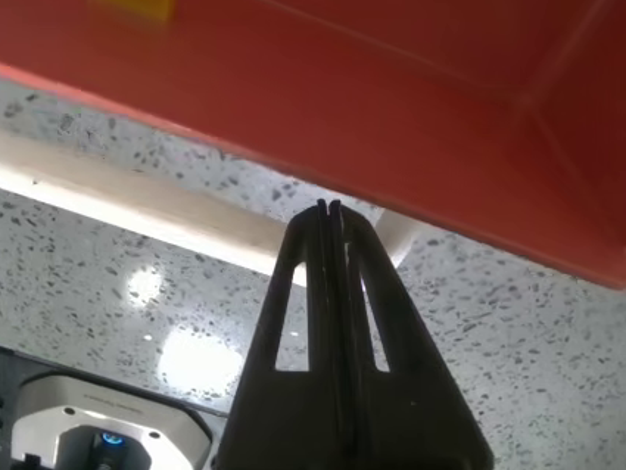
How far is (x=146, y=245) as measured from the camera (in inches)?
6.92

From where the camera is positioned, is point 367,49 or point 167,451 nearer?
point 367,49

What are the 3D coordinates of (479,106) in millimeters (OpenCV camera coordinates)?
(46, -35, 135)

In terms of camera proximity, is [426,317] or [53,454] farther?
[53,454]

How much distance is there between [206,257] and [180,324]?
0.142ft

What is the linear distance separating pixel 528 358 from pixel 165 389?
168 millimetres

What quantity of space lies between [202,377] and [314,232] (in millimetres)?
136

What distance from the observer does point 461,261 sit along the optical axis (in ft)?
0.558

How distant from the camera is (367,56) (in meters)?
0.130

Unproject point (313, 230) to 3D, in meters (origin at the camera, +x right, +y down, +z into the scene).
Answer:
(0.000, -0.001, 0.122)

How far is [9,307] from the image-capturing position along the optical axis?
20.5cm

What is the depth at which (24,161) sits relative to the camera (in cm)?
11.8

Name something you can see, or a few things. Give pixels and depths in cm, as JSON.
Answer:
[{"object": "handle bar", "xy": [43, 171], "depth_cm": 11.8}]

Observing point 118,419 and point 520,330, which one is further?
point 118,419

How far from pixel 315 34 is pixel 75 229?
11.2 centimetres

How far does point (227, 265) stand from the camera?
0.180 meters

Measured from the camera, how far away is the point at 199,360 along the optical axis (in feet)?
0.712

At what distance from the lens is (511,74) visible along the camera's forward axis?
5.17 inches
